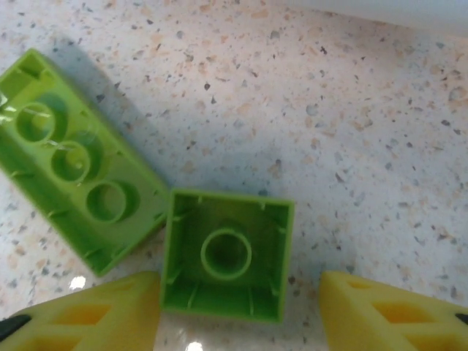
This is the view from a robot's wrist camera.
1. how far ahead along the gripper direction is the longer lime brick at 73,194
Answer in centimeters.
0.9
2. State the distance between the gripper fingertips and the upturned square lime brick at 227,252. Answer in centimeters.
1.1
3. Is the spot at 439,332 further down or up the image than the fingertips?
down
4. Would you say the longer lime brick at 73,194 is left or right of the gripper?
left
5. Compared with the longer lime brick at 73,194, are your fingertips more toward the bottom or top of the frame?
bottom
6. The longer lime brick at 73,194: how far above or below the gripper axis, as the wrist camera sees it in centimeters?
2.9 up
